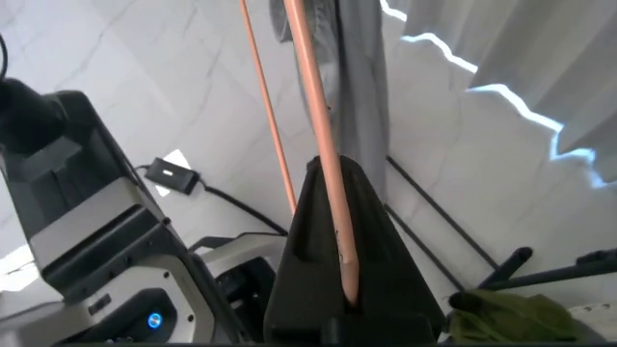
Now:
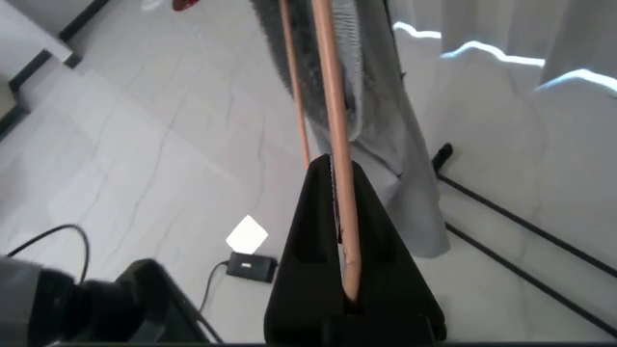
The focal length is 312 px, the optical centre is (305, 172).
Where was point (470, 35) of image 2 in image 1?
[429, 27]
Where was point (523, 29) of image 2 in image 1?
[472, 34]
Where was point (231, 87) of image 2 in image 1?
[196, 0]
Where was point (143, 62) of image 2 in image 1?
out of view
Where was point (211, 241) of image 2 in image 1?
[136, 145]
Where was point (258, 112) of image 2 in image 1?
[218, 34]
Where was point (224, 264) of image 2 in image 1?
[144, 168]
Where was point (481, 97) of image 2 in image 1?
[422, 83]
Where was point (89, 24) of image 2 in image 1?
out of view
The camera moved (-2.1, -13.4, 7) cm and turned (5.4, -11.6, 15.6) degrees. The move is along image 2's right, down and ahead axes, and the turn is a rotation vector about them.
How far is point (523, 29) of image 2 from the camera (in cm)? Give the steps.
Match in image 1: (472, 34)
Lens distortion: small
Corrected for the turn = (472, 34) rotated by (-5.4, 11.6, -15.6) degrees = (507, 2)
Disparity in y = 2 - 29 = -27 px
Pixels from centre = 2 - 172 = -170 px
Depth = (focal length * move down - pixels from centre * move ahead) / disparity = (312 * (-13.4) - (-170) * 7) / (-27) = (-4180.8 - (-1190)) / (-27) = -2990.8 / (-27) = 110.8 cm
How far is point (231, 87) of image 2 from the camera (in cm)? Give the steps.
Match in image 1: (196, 0)
Lens distortion: small
Corrected for the turn = (196, 0) rotated by (-5.4, 11.6, -15.6) degrees = (232, 68)
Disparity in y = 68 - 87 = -19 px
Pixels from centre = 68 - 172 = -104 px
Depth = (focal length * move down - pixels from centre * move ahead) / disparity = (312 * (-13.4) - (-104) * 7) / (-19) = (-4180.8 - (-728)) / (-19) = -3452.8 / (-19) = 181.7 cm
